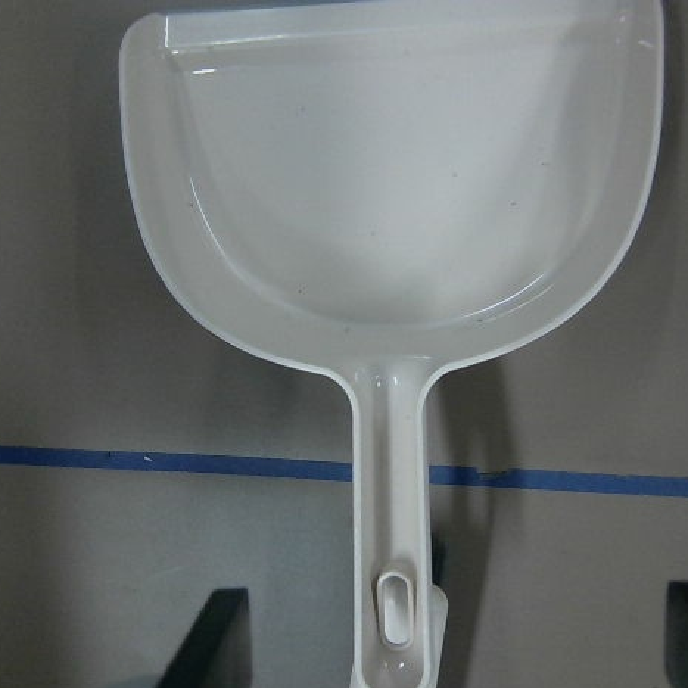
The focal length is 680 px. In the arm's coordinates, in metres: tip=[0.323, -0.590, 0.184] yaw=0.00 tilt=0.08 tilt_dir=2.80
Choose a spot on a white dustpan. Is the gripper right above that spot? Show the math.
White dustpan: at (388, 190)
Spot straight below the gripper: (461, 442)
Offset right in the image ≈ -0.033 m
Offset up in the image ≈ 0.124 m
Image right, in the arm's axes = (cos(yaw), sin(yaw)) = (cos(0.00), sin(0.00)) = (1.000, 0.000)
Image up, in the arm's axes = (-sin(yaw), cos(yaw)) = (0.000, 1.000)
Move = offset right × image right + offset up × image up = -0.033 × (1.000, 0.000) + 0.124 × (0.000, 1.000) = (-0.033, 0.124) m
New position = tip + move = (0.323, -0.590) + (-0.033, 0.124) = (0.290, -0.466) m
Length of the move = √((-0.033)² + 0.124²) = 0.128 m
Lined up (within 0.02 m)? 0.128 ≥ 0.02, so no
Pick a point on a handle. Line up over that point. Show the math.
Handle: at (399, 612)
Spot straight below the gripper: (461, 442)
Offset right in the image ≈ -0.025 m
Offset up in the image ≈ -0.051 m
Image right, in the arm's axes = (cos(yaw), sin(yaw)) = (cos(0.00), sin(0.00)) = (1.000, 0.000)
Image up, in the arm's axes = (-sin(yaw), cos(yaw)) = (0.000, 1.000)
Move = offset right × image right + offset up × image up = -0.025 × (1.000, 0.000) + (-0.051) × (0.000, 1.000) = (-0.025, -0.051) m
New position = tip + move = (0.323, -0.590) + (-0.025, -0.051) = (0.298, -0.641) m
Length of the move = √((-0.025)² + (-0.051)²) = 0.057 m
Lined up before moving (within 0.02 m)? 0.057 ≥ 0.02, so no
